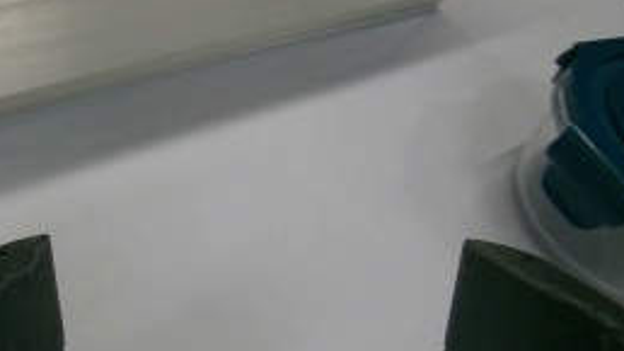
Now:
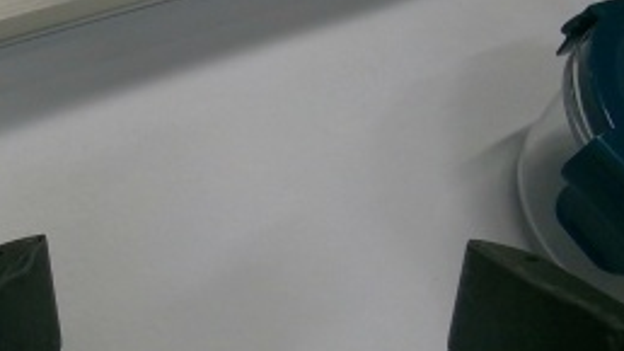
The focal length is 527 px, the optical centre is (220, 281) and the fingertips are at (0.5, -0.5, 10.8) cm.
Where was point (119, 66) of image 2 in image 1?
[130, 130]
